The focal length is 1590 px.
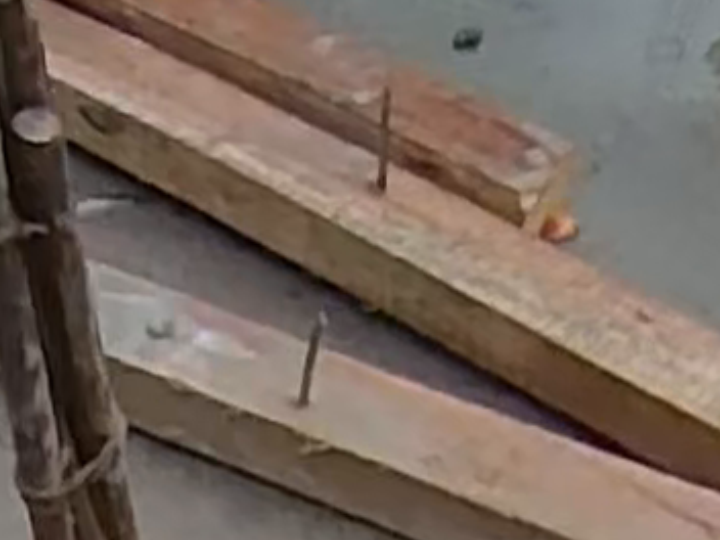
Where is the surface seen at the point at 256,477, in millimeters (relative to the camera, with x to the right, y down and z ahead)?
(-45, 90, 689)

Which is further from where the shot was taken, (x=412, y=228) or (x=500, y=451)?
(x=412, y=228)

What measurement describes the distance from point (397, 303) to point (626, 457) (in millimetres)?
135

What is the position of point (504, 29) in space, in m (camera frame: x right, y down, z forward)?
(0.086, -0.144, 0.976)

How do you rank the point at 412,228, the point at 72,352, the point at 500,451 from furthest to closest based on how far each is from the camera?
the point at 412,228
the point at 500,451
the point at 72,352

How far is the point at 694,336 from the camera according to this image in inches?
28.14

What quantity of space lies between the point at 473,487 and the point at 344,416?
0.227 feet

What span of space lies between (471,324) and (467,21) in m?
0.30

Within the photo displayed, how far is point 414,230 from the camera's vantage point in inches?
30.11

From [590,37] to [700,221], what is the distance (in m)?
0.17

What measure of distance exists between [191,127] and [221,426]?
20.0cm

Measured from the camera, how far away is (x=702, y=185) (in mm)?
872

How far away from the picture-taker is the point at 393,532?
674 millimetres

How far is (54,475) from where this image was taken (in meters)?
0.32

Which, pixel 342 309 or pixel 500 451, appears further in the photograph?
pixel 342 309

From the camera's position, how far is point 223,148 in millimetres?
801

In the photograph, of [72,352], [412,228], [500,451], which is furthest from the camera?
[412,228]

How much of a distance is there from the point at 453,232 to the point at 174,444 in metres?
0.17

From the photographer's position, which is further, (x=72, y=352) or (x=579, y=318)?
(x=579, y=318)

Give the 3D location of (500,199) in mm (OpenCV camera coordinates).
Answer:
(68, -34, 791)

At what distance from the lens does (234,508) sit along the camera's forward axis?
690 mm

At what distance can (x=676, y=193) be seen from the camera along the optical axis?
2.883ft

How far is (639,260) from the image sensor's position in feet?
2.71
